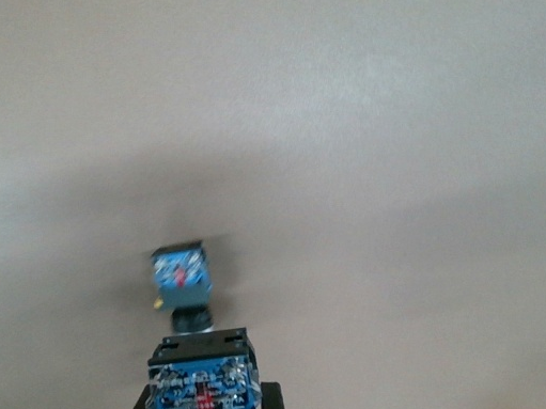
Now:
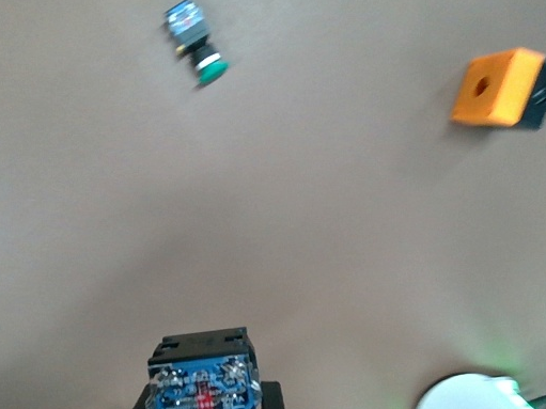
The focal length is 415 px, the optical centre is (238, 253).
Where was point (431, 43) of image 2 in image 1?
[517, 401]
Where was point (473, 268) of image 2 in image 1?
out of view
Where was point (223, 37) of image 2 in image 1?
[230, 298]
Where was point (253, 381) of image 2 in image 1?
moved
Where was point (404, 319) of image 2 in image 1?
out of view
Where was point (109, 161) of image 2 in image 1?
[14, 386]
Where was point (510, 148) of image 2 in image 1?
out of view
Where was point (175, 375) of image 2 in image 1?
moved
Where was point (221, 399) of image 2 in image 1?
moved
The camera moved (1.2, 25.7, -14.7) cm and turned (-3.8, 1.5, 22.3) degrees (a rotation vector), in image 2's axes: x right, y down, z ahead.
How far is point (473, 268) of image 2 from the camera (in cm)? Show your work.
In image 1: out of view, so can't triangulate
Depth by eye ≈ 58.8 cm
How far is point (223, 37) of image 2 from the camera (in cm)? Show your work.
In image 1: (230, 298)
Lens distortion: small
Without the rotation = (230, 298) rotated by (3.8, -1.5, -22.3) degrees = (232, 273)
Parallax in y = 273 - 37 = 236 px
Pixels from centre = 273 - 253 = 20 px
Depth = (focal length × move down - pixels from centre × move ahead) / parallax = (415 × 25.7 - 20 × (-14.7)) / 236 = (10665.5 - (-294)) / 236 = 10959.5 / 236 = 46.4 cm
